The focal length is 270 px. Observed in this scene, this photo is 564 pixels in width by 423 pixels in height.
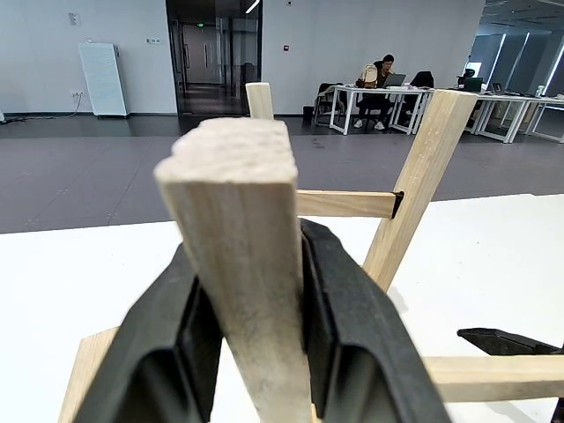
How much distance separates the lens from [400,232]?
25.0cm

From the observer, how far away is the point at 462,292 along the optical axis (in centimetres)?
33.2

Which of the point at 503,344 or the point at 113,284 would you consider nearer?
the point at 503,344

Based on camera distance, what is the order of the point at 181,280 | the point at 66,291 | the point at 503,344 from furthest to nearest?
the point at 66,291 > the point at 503,344 > the point at 181,280

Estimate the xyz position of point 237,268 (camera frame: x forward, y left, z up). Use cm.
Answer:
(6.0, 0.9, -1.1)

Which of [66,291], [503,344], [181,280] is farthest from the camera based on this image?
[66,291]

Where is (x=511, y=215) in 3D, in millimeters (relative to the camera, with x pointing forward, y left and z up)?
(507, -449, 7)

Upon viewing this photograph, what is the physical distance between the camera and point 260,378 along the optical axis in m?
0.08

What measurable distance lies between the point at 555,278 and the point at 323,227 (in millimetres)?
469

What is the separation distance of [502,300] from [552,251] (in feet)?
0.61

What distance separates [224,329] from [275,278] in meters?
0.02

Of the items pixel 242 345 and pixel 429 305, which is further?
pixel 429 305

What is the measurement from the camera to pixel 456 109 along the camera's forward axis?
204mm

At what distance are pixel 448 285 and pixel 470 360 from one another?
224mm

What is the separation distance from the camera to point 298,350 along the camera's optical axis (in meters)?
0.07

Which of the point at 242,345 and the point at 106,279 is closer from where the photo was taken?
the point at 242,345

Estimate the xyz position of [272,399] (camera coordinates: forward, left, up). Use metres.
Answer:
(0.092, 0.001, -0.062)

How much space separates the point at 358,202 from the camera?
238 millimetres

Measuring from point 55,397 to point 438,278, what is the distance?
42.0 centimetres

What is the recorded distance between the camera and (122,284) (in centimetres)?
31.2

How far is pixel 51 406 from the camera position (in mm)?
202

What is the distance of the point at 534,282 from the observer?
1.156ft

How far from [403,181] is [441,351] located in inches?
6.72
